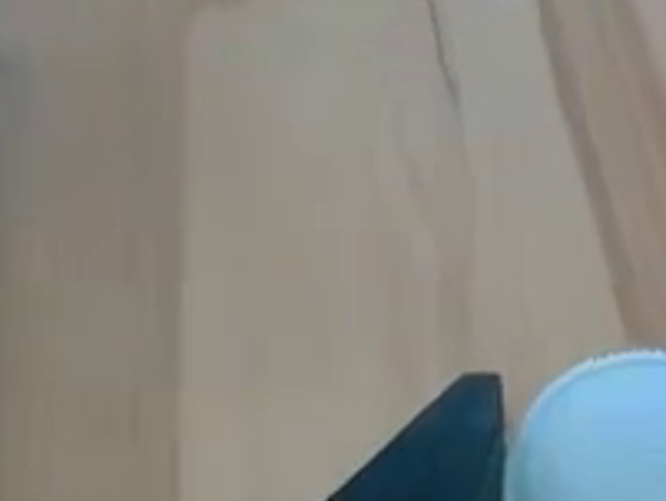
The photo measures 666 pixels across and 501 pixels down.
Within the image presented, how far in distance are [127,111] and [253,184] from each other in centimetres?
4.7

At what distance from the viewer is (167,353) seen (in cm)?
24.5

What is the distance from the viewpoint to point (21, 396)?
250 millimetres

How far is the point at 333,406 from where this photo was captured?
0.225 meters

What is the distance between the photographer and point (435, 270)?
0.777ft

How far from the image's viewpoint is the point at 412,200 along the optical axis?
0.249 metres

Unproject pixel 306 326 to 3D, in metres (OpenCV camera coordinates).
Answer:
(-0.005, 0.017, 0.238)

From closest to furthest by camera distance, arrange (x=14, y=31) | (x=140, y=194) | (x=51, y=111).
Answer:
(x=140, y=194), (x=51, y=111), (x=14, y=31)

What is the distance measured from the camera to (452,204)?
24.6 centimetres

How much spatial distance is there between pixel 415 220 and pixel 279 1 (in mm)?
87

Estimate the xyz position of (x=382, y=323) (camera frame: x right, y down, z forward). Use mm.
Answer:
(11, 16, 233)

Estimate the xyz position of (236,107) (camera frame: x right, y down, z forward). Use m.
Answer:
(-0.023, -0.036, 0.282)

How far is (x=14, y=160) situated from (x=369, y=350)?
0.116 metres

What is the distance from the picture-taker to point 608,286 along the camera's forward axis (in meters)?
0.221

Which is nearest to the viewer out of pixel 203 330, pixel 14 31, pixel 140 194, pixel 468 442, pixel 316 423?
pixel 468 442

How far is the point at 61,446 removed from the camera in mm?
240

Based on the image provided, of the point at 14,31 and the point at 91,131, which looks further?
the point at 14,31

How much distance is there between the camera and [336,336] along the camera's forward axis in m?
0.234

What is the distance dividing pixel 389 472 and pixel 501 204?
0.545 ft

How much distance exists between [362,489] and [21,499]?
0.172 m

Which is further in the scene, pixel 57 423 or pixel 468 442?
pixel 57 423

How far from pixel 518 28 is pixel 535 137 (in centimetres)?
3.7
